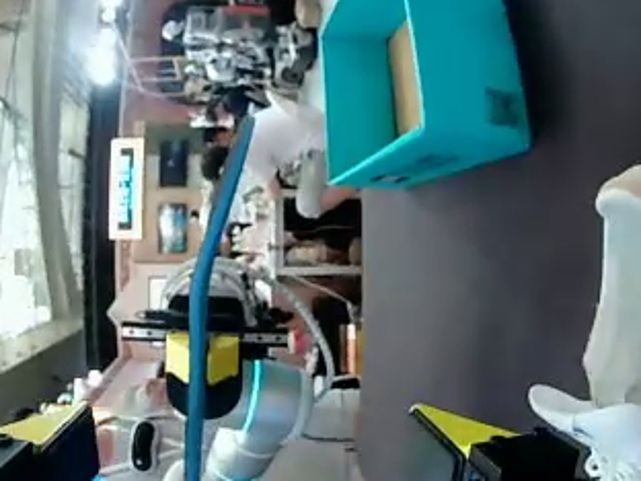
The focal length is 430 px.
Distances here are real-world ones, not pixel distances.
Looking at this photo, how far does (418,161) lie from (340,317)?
2149 mm

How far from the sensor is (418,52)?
396 mm

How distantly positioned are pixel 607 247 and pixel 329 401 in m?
1.04

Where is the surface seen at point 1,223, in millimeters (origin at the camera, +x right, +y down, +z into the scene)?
(-4584, -298, 5027)

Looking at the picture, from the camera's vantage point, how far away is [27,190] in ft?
18.26

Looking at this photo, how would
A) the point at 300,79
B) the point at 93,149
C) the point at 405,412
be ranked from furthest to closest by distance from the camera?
the point at 93,149 > the point at 300,79 > the point at 405,412

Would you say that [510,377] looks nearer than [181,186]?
Yes

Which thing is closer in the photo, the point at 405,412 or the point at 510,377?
the point at 510,377

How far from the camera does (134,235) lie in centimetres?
710.1

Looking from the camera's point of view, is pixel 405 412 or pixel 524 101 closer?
pixel 524 101

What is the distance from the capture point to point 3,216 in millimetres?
5080

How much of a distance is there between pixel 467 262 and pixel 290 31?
443.2 cm

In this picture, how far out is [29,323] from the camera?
570.9cm

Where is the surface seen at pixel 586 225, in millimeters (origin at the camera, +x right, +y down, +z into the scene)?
(256, -16, 358)

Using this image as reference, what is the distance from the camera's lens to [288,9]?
14.926ft

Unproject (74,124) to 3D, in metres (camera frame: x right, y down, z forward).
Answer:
(-4.092, -2.036, 6.309)

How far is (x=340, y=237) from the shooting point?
2.91m

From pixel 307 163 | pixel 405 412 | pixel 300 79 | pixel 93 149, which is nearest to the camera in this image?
pixel 405 412

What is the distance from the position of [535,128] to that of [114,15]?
6.94m

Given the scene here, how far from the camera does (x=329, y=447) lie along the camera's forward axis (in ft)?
3.48

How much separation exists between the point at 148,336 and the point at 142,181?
7405 mm

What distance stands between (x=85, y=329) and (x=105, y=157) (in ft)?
10.29

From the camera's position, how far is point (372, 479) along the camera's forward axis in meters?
0.86
